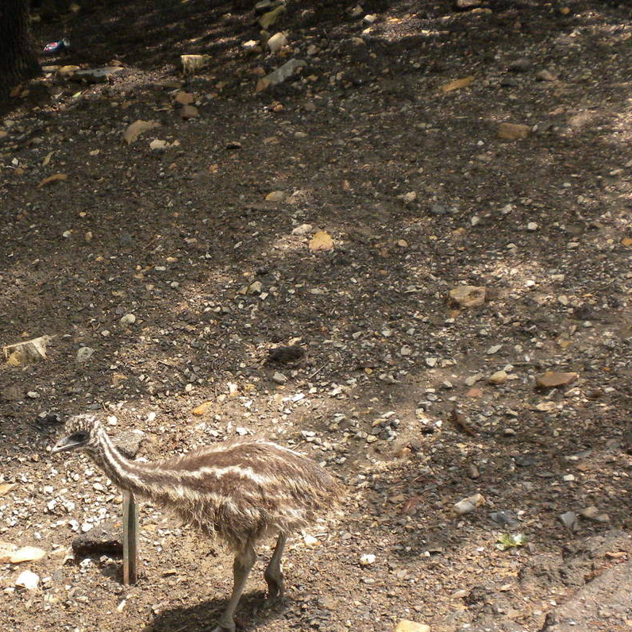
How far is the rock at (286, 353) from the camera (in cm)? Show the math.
Edges: (267, 356), (305, 353)
True size ≈ 9.6 cm
Size in pixels = √((305 - 267)² + (356 - 353)²) = 38 px
Focal length ≈ 1360 px
Depth = focal length × true size / size in pixels = 1360 × 9.6 / 38 = 343.6 cm
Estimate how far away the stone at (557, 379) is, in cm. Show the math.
Edges: (535, 380), (577, 380)
True size ≈ 10.2 cm
Size in pixels = 577 - 535 = 42 px
Depth = focal length × true size / size in pixels = 1360 × 10.2 / 42 = 330.3 cm
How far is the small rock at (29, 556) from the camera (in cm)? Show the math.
Edges: (6, 559), (46, 553)
True size ≈ 7.8 cm
Size in pixels = √((46 - 6)² + (559 - 553)²) = 40 px
Depth = focal length × true size / size in pixels = 1360 × 7.8 / 40 = 265.2 cm
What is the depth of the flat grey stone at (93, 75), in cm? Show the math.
Edges: (70, 77), (120, 72)
True size ≈ 21.2 cm
Size in pixels = √((120 - 70)² + (77 - 72)²) = 50 px
Depth = focal length × true size / size in pixels = 1360 × 21.2 / 50 = 576.6 cm
